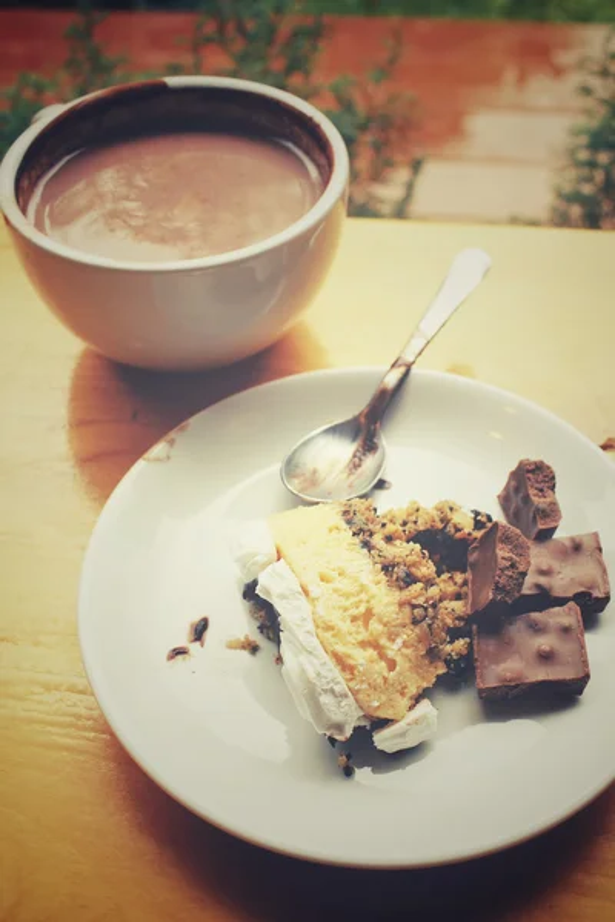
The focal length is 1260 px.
Has the yellow cake layer located at (357, 610) got more than 87 cm of space between it and the camera? Write 1 for yes and 0 for no.
Answer:
0
How far from the camera would you say the spot at (406, 540) is, in centimetres? A rough figure will do. Just the number.
Answer:
44
Find out if the white cream layer located at (311, 653) is farther than 20 cm from the camera
Write 1 for yes and 0 for no.
Answer:
1
How long would a straight line from the metal spoon located at (360, 434) to the cake slice located at (365, 610) be, in centimetres? A rough figure will do. Just the number.
Answer:
9
Need depth of the cake slice located at (365, 610) from the camera. Give it in centimetres. A rough figure will do. Just the number.
Answer:
42
